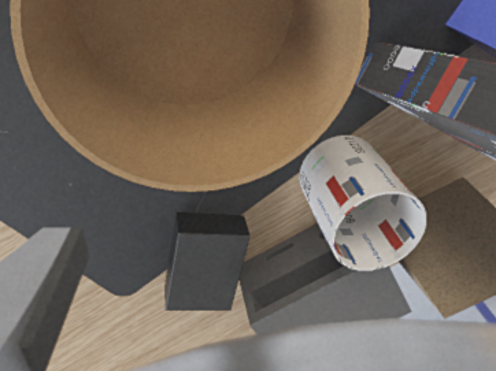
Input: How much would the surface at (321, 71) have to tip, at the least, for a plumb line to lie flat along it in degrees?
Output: 6
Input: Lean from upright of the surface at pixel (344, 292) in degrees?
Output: 90
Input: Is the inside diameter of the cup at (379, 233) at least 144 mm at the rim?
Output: no
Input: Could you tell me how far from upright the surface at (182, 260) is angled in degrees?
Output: 89
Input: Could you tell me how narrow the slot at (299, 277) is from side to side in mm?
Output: 22
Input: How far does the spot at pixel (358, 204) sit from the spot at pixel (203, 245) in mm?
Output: 135
